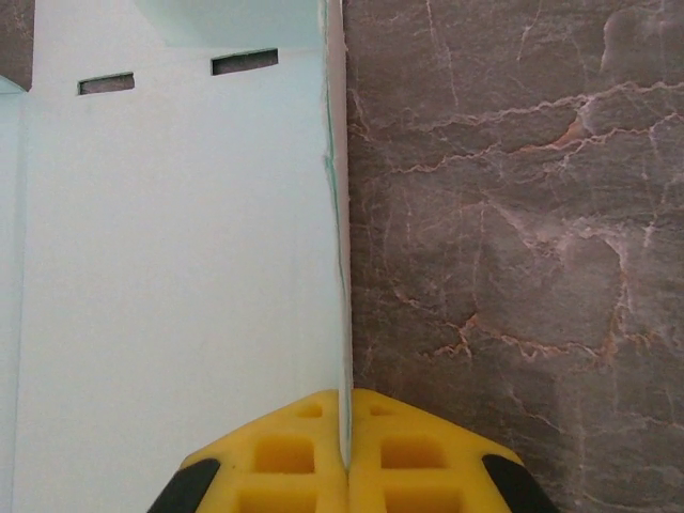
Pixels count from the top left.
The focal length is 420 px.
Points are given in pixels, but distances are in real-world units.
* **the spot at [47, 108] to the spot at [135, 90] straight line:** 31 mm.
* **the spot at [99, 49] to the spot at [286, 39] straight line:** 59 mm.
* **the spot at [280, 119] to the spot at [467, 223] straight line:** 55 mm.
